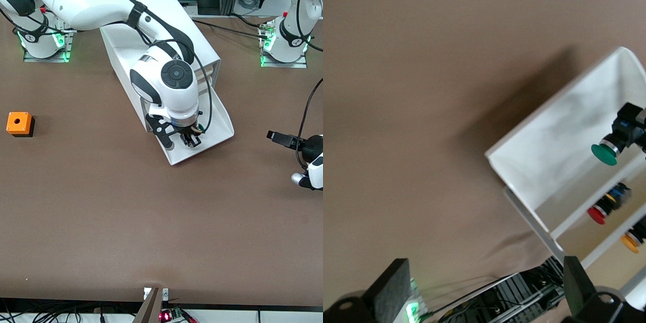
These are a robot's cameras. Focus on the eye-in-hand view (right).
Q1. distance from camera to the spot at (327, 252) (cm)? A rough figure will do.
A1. 46 cm

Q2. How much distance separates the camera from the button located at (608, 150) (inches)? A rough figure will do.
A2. 15 in

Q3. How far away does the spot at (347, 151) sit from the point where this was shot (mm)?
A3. 370 mm

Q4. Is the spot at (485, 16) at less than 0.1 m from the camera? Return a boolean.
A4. false

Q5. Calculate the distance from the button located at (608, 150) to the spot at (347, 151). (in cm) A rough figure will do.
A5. 37 cm

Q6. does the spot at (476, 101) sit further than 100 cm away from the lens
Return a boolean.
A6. false

